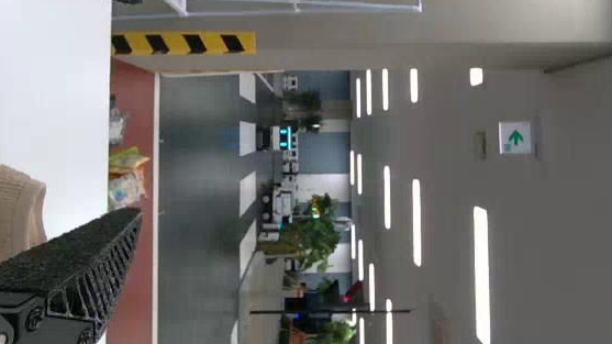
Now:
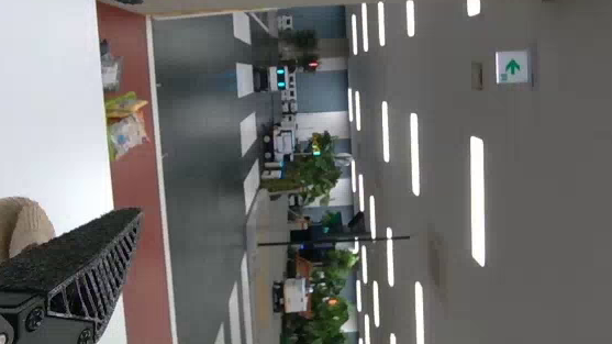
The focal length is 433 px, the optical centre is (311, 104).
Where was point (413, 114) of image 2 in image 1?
[416, 181]
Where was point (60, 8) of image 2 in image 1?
[77, 75]
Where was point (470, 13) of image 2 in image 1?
[473, 83]
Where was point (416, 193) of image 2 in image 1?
[418, 264]
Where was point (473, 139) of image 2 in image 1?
[476, 209]
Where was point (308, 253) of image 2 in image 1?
[302, 323]
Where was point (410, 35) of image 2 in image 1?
[413, 101]
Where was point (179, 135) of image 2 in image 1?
[178, 193]
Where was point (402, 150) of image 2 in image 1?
[404, 216]
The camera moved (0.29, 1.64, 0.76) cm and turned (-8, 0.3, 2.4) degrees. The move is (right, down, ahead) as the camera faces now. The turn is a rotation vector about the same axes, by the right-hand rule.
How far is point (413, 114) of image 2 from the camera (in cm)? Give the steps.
Match in image 1: (416, 181)
Lens distortion: small
With the camera's turn undone = (416, 181) rotated by (8, -0.3, -2.4) degrees = (414, 115)
Disparity in x = 414 − 413 = 1 px, too small to triangulate
Estimated depth ≈ 645.0 cm
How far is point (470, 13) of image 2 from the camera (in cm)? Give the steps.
Match in image 1: (473, 83)
Lens distortion: small
With the camera's turn undone = (473, 83) rotated by (8, -0.3, -2.4) degrees = (471, 15)
Disparity in y = 15 − 13 = 2 px, too small to triangulate
Estimated depth ≈ 413.0 cm
